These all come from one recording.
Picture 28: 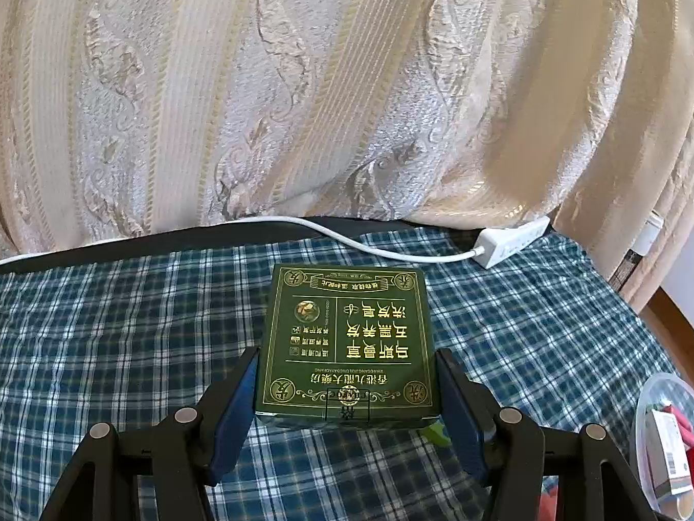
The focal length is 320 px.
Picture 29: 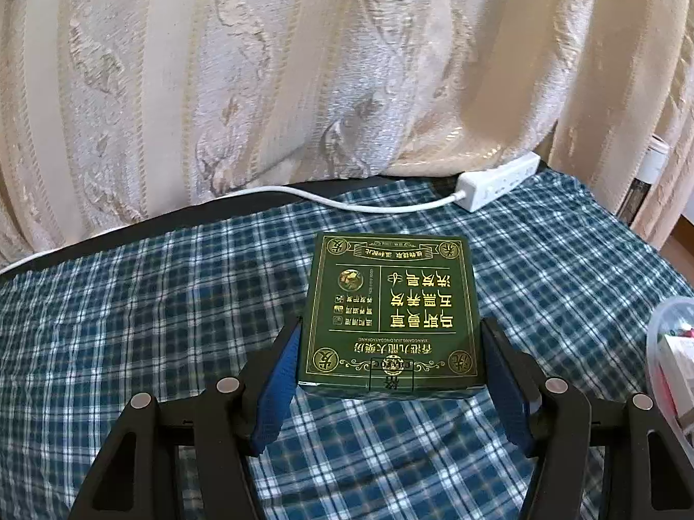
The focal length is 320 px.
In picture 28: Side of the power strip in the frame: right.
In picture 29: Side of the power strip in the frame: right.
